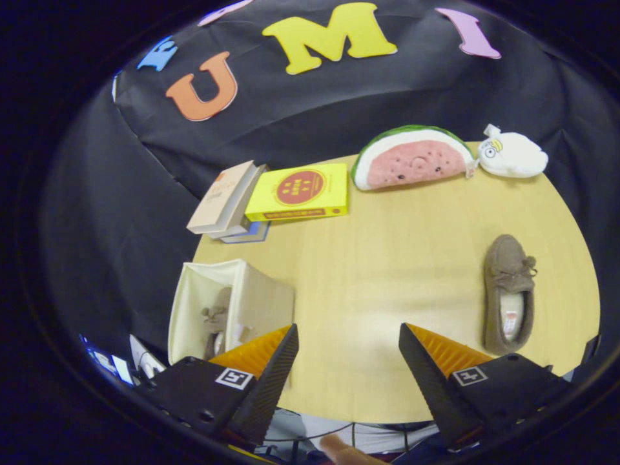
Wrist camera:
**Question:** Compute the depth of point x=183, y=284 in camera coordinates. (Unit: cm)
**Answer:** 37.8

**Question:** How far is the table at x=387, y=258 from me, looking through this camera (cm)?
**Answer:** 37.9

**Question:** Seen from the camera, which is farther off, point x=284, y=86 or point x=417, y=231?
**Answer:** point x=284, y=86

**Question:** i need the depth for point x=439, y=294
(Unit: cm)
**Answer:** 28.9

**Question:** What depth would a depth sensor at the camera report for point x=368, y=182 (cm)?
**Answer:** 46.5

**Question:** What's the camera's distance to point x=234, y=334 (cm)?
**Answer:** 25.0

